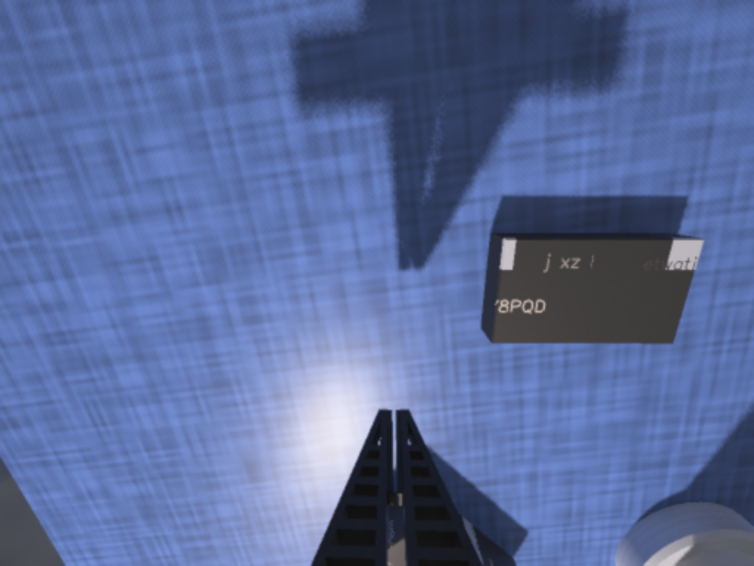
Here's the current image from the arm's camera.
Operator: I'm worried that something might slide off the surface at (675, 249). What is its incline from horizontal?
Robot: 0 deg.
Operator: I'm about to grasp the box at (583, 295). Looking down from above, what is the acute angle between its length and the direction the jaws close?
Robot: 2 deg.
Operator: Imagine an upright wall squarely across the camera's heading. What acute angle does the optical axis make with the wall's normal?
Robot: 73 deg.
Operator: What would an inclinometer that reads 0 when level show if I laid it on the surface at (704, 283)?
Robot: 0 deg.
